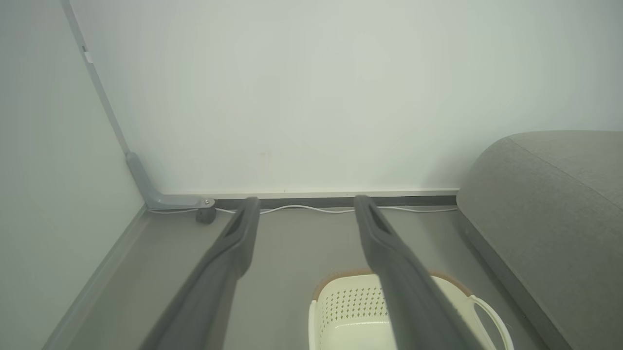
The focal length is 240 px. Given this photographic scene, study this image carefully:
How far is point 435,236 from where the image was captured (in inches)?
27.45

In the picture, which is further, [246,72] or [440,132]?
[440,132]

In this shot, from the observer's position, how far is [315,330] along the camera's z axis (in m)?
0.344

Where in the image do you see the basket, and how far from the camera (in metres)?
(341, 301), 0.462 metres

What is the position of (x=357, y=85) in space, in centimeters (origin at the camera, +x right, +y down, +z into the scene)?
(11.8, -20.6, 59.3)

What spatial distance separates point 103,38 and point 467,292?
877mm

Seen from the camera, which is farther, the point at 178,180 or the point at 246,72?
the point at 178,180

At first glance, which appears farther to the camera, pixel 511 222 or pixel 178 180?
pixel 178 180

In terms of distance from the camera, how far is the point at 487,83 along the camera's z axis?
604 mm

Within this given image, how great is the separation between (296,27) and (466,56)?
0.408 m

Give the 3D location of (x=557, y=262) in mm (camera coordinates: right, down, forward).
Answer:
(427, 164, 389)

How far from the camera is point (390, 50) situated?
54.8 centimetres

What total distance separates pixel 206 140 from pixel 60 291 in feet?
1.417

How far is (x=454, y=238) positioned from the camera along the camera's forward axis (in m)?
0.692

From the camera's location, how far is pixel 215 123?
62.8 cm

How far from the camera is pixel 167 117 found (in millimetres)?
606

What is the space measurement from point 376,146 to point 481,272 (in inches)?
16.74

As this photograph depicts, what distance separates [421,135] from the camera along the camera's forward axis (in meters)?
0.687
